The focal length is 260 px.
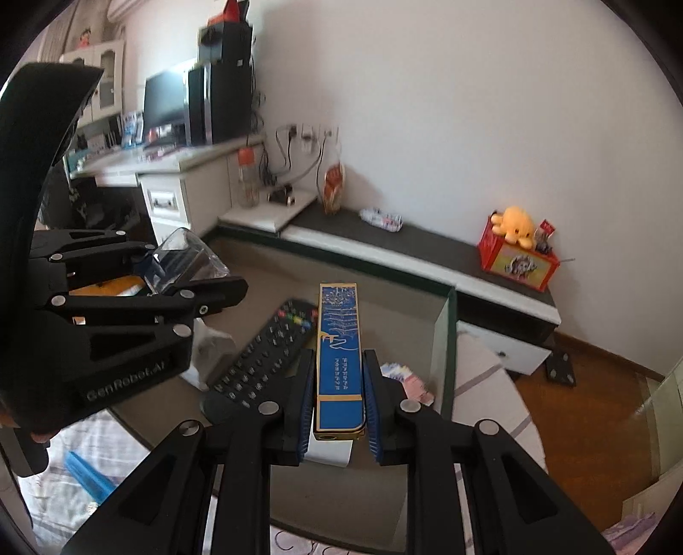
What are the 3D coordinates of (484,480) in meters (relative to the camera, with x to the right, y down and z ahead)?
(0.037, 0.047, 0.045)

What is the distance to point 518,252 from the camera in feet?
2.709

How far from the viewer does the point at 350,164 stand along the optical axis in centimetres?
107.0

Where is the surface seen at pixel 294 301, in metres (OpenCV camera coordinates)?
(-0.042, 0.009, 0.262)

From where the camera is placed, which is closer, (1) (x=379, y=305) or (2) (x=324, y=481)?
(2) (x=324, y=481)

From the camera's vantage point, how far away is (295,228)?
1.025m

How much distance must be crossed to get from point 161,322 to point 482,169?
3.801 ft

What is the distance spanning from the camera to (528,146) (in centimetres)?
72.8

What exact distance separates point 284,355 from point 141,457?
15.8 cm

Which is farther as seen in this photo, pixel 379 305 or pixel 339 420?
pixel 379 305

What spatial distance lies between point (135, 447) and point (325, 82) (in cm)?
124.8

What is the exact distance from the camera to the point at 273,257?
0.946 feet

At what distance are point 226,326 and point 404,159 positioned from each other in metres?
1.020

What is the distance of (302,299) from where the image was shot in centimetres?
26.7

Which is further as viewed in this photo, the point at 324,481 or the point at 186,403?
the point at 186,403

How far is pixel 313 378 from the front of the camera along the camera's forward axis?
0.325 feet

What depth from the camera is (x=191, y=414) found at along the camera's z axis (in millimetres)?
172

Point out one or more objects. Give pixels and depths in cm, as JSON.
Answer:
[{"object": "black remote", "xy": [265, 354], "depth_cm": 20.7}]
